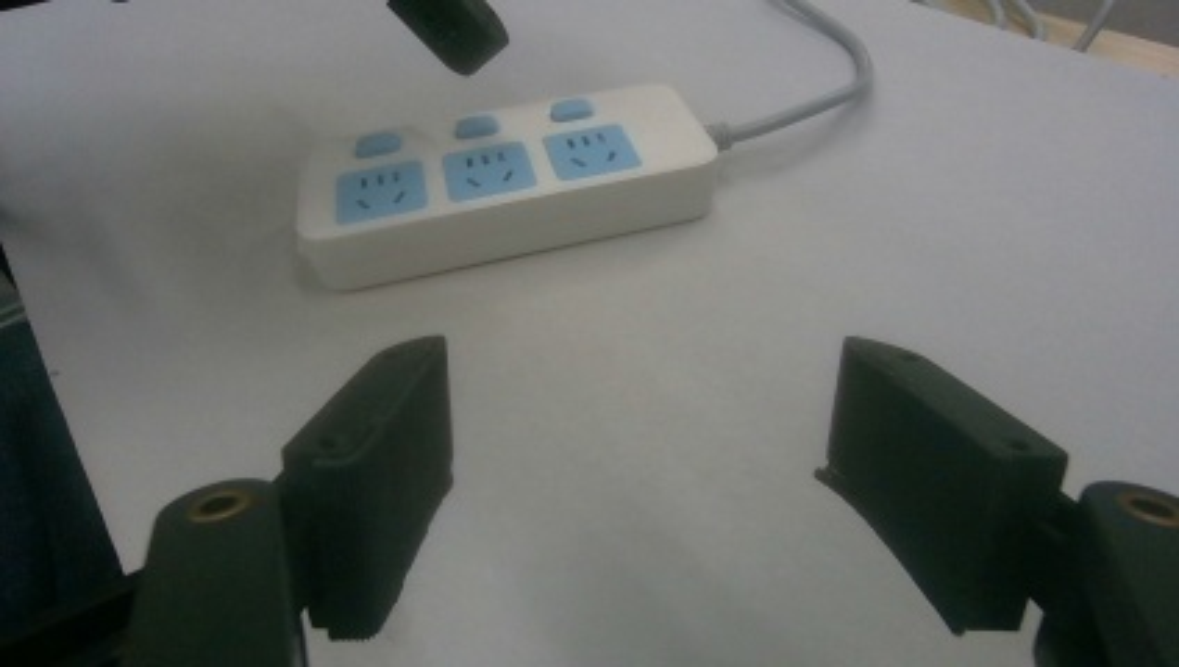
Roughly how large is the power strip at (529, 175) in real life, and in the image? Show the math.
True size ≈ 16.3 cm
Edge pixels: (299, 222), (714, 139)
Size in pixels = sqrt((714 - 299)^2 + (222 - 139)^2) = 423 px
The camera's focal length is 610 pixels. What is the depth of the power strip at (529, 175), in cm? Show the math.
Distance = focal length * true size / size in pixels = 610 * 16.3 / 423 = 23.5 cm
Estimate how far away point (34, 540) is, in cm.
18.1
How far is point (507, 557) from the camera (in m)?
0.170
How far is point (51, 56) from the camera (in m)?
0.369
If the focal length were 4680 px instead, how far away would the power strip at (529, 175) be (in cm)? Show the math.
Distance = focal length * true size / size in pixels = 4680 * 16.3 / 423 = 180.3 cm
